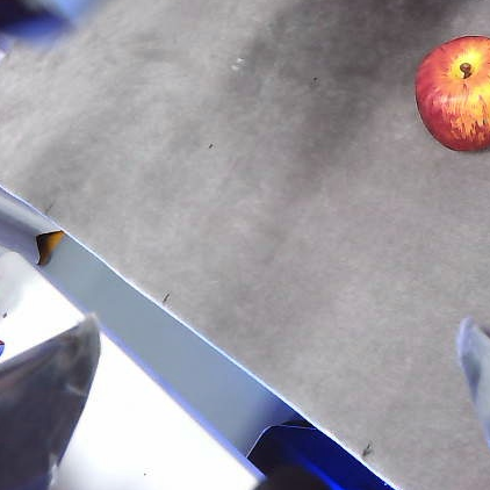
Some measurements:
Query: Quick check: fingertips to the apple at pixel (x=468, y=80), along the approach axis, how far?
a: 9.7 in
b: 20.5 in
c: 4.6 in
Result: a
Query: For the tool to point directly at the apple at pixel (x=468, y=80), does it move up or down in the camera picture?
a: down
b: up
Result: b
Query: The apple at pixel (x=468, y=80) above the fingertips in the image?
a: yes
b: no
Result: a
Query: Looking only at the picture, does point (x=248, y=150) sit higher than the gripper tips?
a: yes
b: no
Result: a
